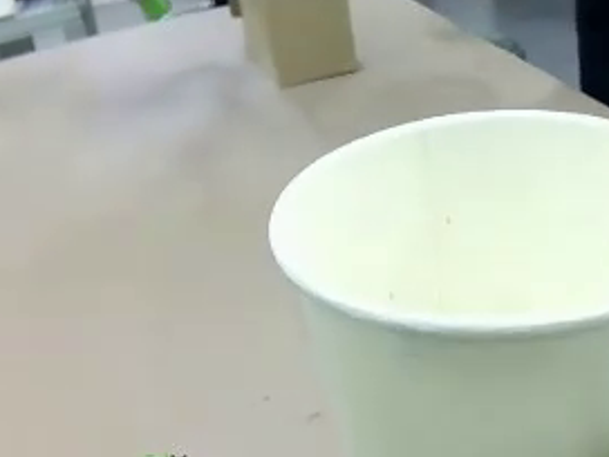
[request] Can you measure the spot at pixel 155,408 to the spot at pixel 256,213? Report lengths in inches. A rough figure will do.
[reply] 8 in
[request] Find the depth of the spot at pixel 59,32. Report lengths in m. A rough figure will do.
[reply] 2.33 m
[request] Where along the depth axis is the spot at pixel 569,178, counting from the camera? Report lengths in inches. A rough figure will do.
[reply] 7 in
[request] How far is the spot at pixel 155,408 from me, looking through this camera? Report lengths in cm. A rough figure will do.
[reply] 38 cm
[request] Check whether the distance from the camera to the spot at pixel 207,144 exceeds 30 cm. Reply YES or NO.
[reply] YES
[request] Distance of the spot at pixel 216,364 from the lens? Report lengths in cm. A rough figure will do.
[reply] 40 cm
